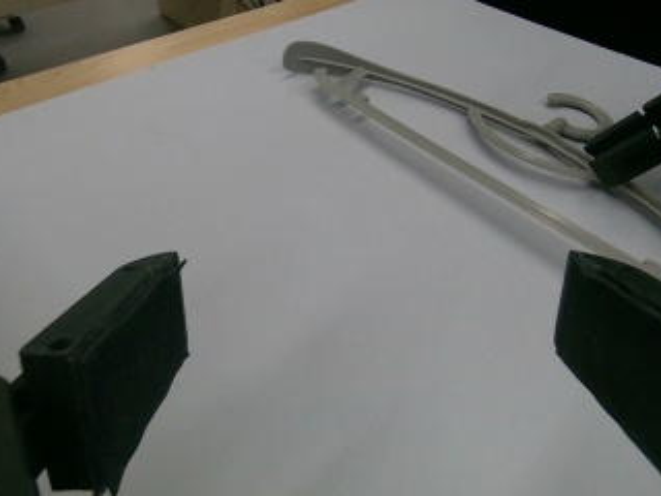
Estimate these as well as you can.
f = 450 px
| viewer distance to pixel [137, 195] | 289 mm. |
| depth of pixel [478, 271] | 260 mm. |
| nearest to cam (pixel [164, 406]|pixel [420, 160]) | Pixel [164, 406]. |
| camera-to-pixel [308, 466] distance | 185 mm. |
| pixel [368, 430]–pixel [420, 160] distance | 203 mm. |
